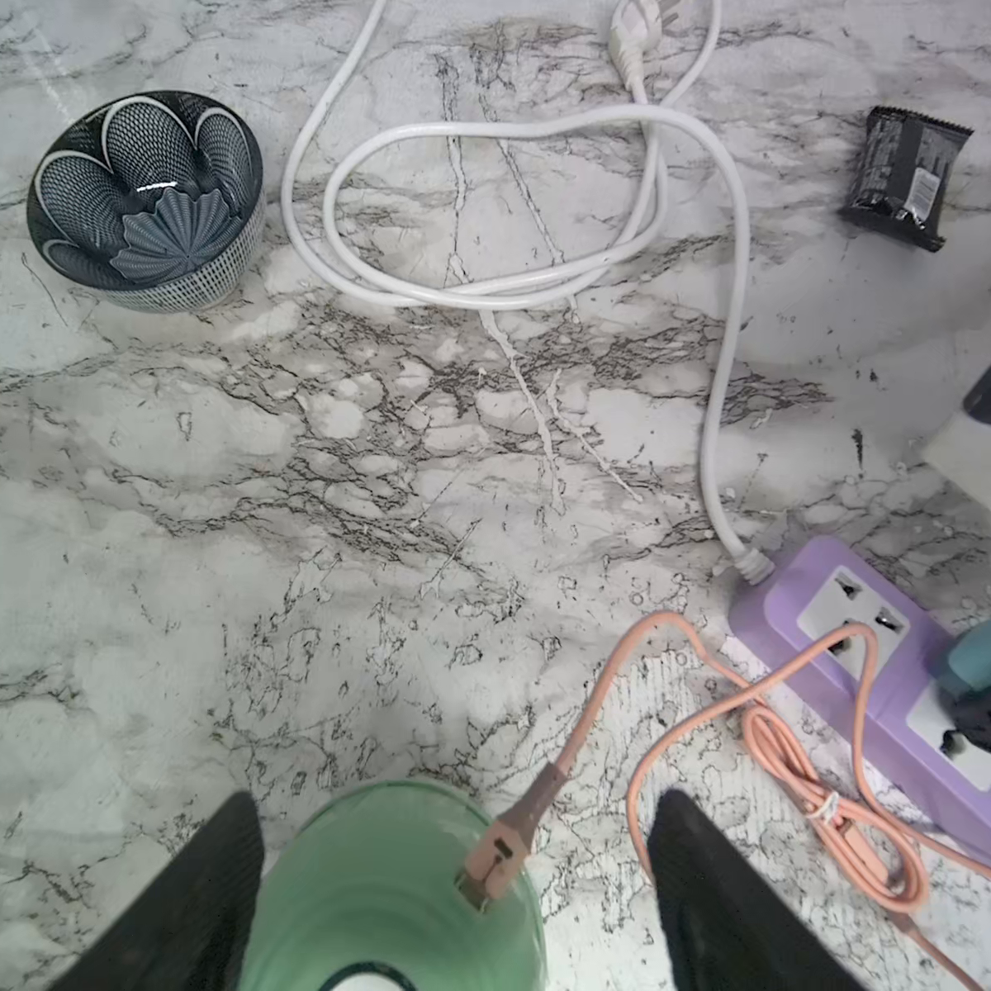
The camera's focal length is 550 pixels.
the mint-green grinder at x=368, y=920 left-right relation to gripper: left
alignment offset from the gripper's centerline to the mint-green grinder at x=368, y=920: left: 1.7 cm and down: 4.2 cm
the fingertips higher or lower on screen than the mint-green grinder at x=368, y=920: higher
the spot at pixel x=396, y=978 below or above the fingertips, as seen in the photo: below
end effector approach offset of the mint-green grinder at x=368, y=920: 0.7 cm
